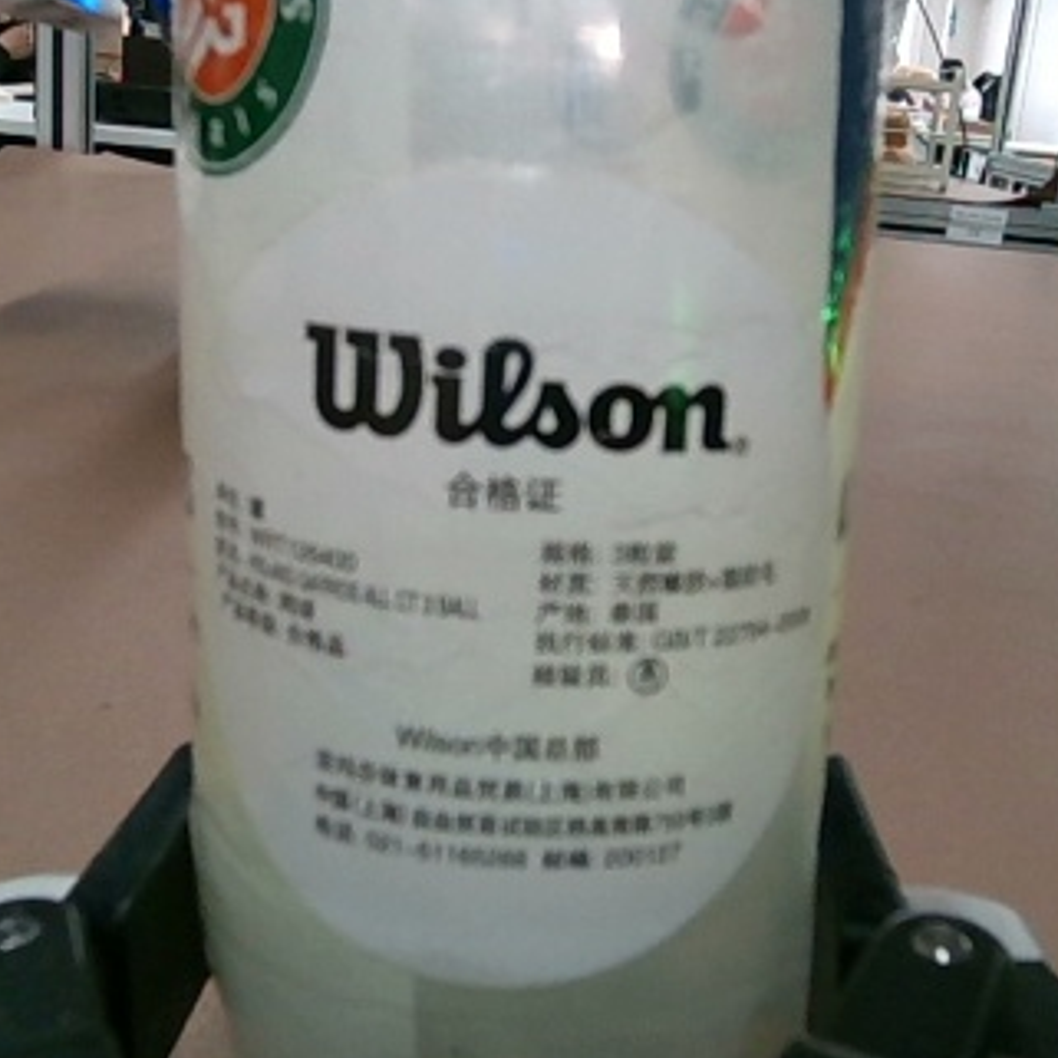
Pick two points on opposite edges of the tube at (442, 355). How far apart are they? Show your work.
Actual size ≈ 5.7 cm
Opposite edges: (182, 355), (855, 355)
Apparent size = 855 − 182 = 673 px
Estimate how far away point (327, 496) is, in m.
0.100
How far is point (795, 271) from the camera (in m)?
0.102
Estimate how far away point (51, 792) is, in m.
0.211
